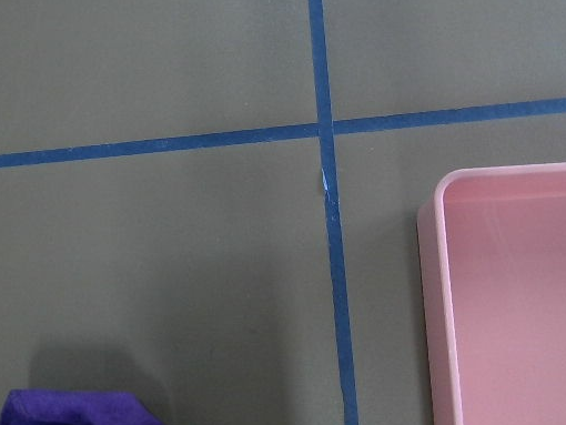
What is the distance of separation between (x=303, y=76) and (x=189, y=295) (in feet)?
0.592

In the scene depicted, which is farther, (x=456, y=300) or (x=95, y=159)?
(x=95, y=159)

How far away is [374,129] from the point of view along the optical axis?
0.367 m

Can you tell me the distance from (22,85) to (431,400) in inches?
14.91

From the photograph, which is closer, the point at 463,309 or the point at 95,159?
the point at 463,309

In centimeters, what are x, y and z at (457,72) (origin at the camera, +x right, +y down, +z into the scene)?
(12.3, -9.9, 36.4)

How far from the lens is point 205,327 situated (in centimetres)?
37.1

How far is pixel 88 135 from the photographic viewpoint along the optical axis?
38.3cm

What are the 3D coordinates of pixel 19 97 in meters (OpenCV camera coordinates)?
(-0.205, -0.090, 0.388)

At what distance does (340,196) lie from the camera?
0.367 m

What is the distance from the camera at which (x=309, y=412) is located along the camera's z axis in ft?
1.193

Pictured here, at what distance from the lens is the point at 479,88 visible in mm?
362

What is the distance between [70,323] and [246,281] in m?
0.136

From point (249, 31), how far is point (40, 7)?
0.168 metres

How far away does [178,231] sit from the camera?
375mm

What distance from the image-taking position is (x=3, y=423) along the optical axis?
33.6 centimetres

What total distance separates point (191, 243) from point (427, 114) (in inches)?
7.59

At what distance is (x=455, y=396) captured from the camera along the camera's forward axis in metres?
0.265

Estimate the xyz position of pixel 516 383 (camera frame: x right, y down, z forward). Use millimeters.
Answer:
(154, 113, 351)

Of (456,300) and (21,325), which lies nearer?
(456,300)

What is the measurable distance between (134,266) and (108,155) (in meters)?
0.086
